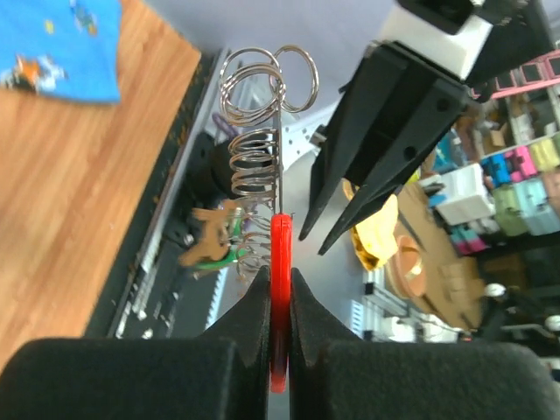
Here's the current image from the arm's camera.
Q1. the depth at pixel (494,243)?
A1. Approx. 341 centimeters

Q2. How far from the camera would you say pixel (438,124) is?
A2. Approx. 22 centimeters

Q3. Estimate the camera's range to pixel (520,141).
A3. Approx. 341 centimeters

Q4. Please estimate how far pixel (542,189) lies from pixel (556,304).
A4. Approx. 123 centimeters

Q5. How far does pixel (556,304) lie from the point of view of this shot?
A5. Approx. 347 centimeters

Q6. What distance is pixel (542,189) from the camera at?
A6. Approx. 301 centimeters

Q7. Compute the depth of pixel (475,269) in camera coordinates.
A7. Approx. 358 centimeters

